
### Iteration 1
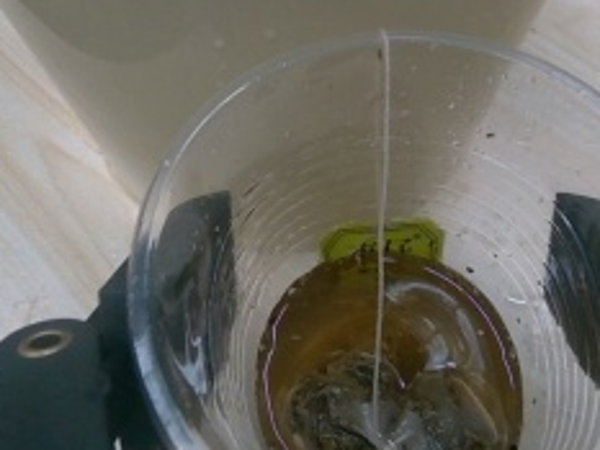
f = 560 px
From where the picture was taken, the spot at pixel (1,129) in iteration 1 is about 0.197 m away.
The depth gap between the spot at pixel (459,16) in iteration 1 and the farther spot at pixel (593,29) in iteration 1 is 0.114 m.

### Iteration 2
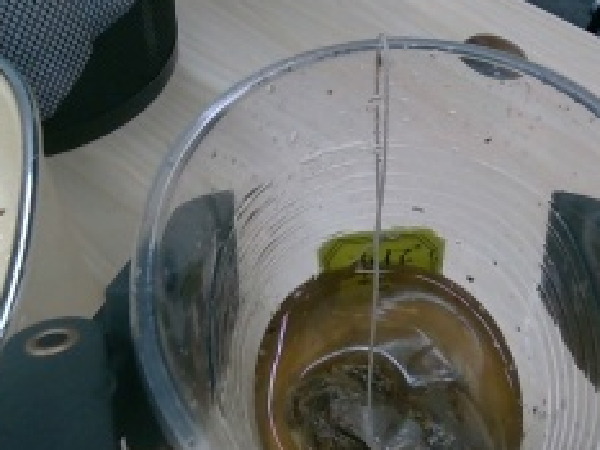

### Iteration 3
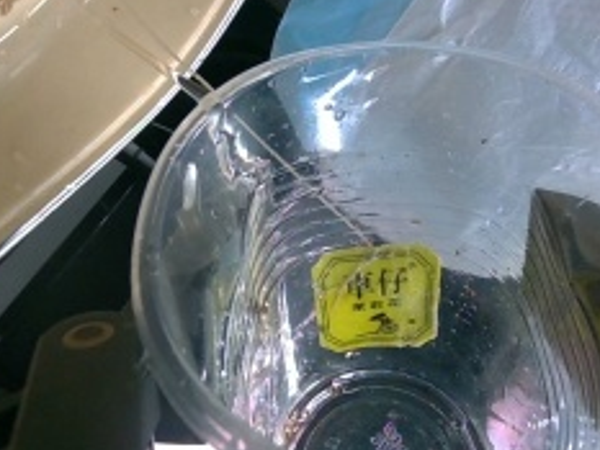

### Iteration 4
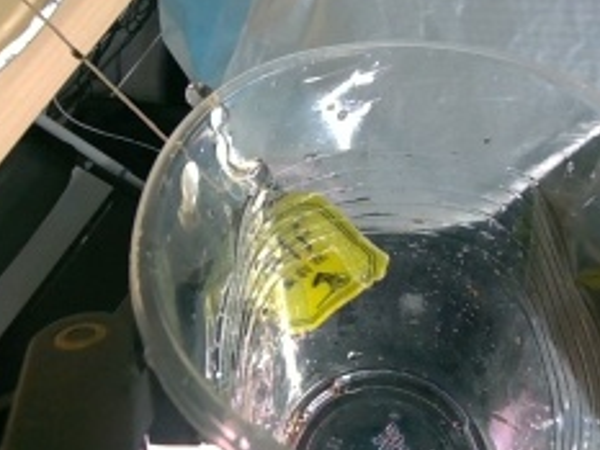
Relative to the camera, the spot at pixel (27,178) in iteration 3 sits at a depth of 0.109 m.
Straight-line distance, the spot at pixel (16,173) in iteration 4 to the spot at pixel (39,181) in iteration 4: 0.076 m.

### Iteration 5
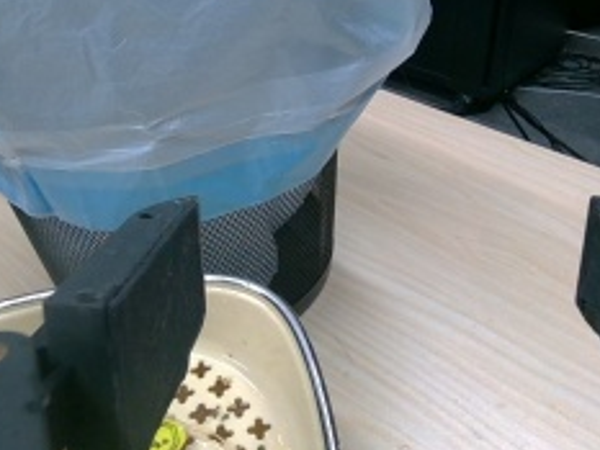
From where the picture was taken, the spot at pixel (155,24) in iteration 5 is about 0.185 m away.
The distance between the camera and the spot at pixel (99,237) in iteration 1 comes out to 0.175 m.
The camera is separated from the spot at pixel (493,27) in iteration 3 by 0.139 m.
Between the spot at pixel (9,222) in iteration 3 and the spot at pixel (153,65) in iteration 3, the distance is 0.045 m.
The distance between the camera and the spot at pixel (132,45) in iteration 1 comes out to 0.104 m.
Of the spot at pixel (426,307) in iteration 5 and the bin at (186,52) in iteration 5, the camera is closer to the bin at (186,52) in iteration 5.
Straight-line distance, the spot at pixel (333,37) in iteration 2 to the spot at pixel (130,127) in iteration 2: 0.158 m.
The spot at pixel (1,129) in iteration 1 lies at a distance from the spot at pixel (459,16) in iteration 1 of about 0.163 m.
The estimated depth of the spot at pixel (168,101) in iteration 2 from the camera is 0.349 m.
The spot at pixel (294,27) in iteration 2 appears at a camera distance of 0.399 m.
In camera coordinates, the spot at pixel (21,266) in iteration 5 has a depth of 0.420 m.
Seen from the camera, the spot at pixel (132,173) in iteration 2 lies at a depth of 0.315 m.
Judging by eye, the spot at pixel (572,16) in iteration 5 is 2.113 m from the camera.
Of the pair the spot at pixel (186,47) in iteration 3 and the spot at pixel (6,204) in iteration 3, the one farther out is the spot at pixel (186,47) in iteration 3.
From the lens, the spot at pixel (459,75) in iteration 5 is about 1.796 m away.
